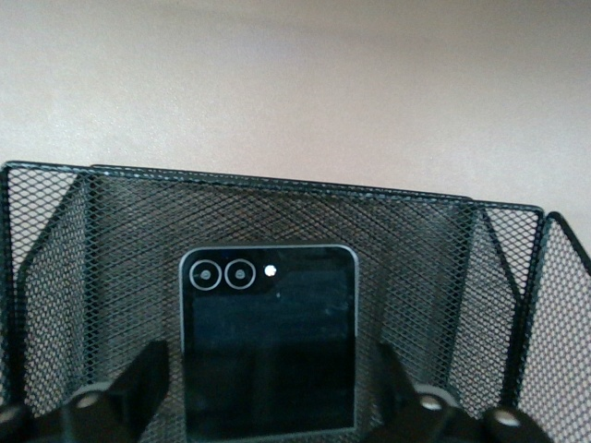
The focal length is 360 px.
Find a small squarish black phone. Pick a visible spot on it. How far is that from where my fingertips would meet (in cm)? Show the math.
Where the fingertips would meet: pixel (274, 352), depth ≈ 16.4 cm
Small squarish black phone: pixel (269, 342), depth ≈ 14.8 cm
Ahead = object depth - fingertip depth = 14.8 - 16.4 = -1.6 cm
Right of the fingertips ≈ -0.1 cm
Down from the fingertips ≈ -1.0 cm
Distance = sqrt(ahead^2 + right^2 + down^2) = sqrt((-1.6)^2 + (-0.1)^2 + (-1.0)^2) = 1.9 cm
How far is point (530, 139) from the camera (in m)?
0.235
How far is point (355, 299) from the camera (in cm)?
15.4
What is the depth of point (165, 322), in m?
0.228
